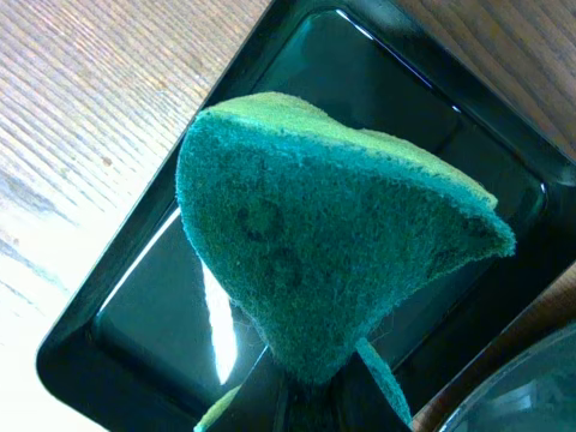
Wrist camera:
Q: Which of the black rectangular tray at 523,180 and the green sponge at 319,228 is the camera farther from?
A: The black rectangular tray
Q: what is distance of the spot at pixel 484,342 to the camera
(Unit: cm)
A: 19.8 cm
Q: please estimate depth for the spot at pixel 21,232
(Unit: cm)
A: 25.0 cm
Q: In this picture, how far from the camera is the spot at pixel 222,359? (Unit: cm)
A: 25.7 cm
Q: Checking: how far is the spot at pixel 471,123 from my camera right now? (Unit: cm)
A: 20.6 cm
